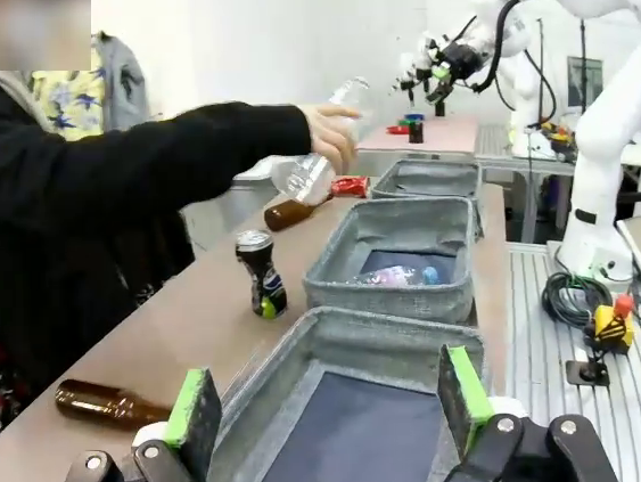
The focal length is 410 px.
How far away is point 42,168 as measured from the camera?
1.296 feet

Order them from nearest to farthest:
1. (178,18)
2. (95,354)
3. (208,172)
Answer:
(208,172), (95,354), (178,18)

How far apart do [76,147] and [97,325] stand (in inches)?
16.95

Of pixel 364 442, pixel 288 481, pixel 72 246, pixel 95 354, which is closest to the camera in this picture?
pixel 288 481

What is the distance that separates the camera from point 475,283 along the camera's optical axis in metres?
0.653

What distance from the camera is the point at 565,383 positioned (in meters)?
0.587

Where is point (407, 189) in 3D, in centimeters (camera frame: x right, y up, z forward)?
(22.3, 13.2, 104.4)

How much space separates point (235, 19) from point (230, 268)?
1.971 m

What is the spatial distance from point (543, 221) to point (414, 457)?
2362mm

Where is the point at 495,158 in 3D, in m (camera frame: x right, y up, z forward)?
(0.835, 0.395, 1.828)

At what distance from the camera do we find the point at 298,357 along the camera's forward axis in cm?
48.4

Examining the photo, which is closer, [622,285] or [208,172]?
[208,172]

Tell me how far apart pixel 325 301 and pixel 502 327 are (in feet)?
0.853

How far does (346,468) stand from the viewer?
366 millimetres

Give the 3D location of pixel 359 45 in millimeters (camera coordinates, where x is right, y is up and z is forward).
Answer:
(323, 1593, 3104)

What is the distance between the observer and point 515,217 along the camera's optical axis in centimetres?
231.5

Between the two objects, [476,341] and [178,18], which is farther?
[178,18]

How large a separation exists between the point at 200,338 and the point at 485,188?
0.823 m

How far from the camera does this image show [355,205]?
754 millimetres

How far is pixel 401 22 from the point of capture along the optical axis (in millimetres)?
2934

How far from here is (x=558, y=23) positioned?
2.380 metres

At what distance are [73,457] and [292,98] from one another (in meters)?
2.909

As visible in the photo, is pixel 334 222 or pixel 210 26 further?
pixel 210 26
